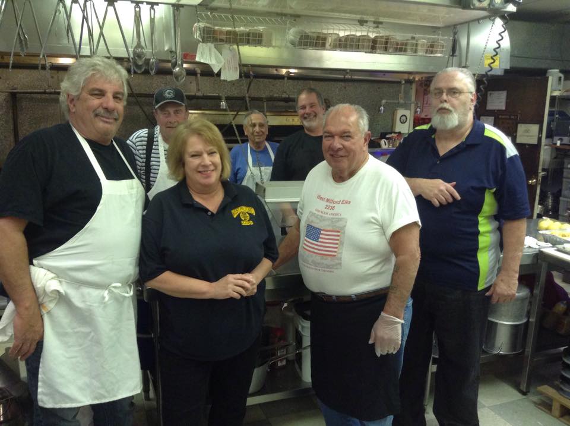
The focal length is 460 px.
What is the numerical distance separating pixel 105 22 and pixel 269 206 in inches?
68.4

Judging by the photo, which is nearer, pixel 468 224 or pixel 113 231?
pixel 113 231

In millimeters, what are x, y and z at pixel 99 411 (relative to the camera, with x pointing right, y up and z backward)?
(-634, -678, -1570)

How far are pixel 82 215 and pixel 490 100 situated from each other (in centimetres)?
455

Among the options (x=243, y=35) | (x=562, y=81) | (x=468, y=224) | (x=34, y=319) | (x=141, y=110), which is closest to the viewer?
(x=34, y=319)

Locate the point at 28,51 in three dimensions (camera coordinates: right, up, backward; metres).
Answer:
(-1.49, 0.94, -2.67)

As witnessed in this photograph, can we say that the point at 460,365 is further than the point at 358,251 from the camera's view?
Yes

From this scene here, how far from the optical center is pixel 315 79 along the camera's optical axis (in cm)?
436

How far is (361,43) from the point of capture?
249 cm

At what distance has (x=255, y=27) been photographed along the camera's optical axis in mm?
2391

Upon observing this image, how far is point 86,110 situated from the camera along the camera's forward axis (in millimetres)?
1375

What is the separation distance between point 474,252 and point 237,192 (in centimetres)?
93

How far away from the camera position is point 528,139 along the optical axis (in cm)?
427

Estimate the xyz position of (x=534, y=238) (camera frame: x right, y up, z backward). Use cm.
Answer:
(137, -14, -253)

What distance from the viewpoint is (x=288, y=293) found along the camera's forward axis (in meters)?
1.98

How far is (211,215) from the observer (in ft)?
4.77

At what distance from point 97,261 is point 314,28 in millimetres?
1823

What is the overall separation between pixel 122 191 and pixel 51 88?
109 inches

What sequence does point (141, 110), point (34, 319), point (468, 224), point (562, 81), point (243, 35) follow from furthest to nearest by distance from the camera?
point (562, 81)
point (141, 110)
point (243, 35)
point (468, 224)
point (34, 319)

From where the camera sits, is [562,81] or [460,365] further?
[562,81]

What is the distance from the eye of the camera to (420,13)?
2158 mm

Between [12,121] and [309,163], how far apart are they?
261cm

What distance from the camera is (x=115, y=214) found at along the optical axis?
1.40m
